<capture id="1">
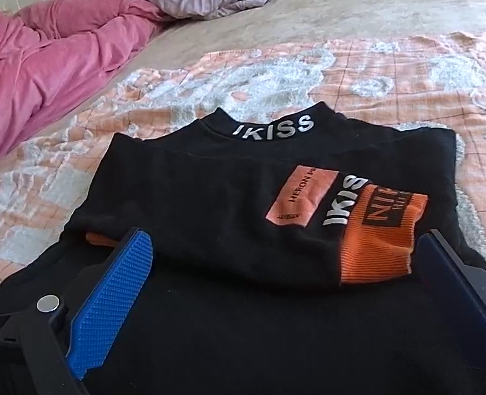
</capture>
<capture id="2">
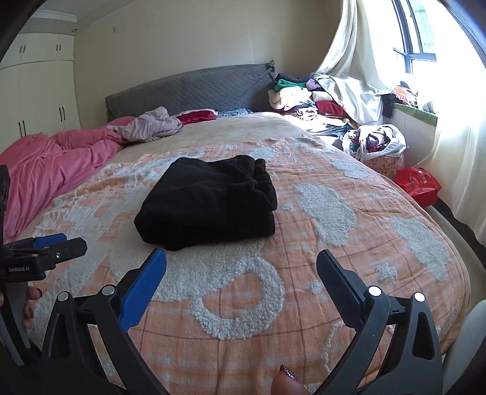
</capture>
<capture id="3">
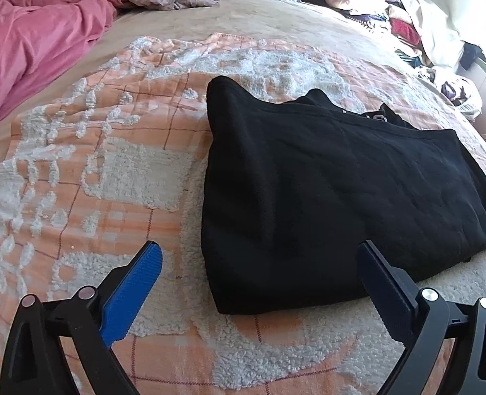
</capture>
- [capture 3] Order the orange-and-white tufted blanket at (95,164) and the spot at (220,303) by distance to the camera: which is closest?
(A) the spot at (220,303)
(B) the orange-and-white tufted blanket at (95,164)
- (A) the spot at (220,303)
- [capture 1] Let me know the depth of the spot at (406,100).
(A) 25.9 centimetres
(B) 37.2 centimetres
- (B) 37.2 centimetres
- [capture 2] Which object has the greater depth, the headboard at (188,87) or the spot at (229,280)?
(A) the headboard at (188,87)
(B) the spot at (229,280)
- (A) the headboard at (188,87)
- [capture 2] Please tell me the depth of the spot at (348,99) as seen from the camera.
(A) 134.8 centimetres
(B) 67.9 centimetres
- (A) 134.8 centimetres
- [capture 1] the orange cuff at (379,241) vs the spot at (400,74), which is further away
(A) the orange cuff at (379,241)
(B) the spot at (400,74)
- (B) the spot at (400,74)
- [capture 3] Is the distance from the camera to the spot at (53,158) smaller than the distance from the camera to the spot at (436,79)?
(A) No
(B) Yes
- (B) Yes
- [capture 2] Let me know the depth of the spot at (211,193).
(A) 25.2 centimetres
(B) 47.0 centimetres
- (A) 25.2 centimetres
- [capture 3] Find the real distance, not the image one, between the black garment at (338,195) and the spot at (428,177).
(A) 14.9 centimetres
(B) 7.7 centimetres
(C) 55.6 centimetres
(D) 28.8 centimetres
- (A) 14.9 centimetres
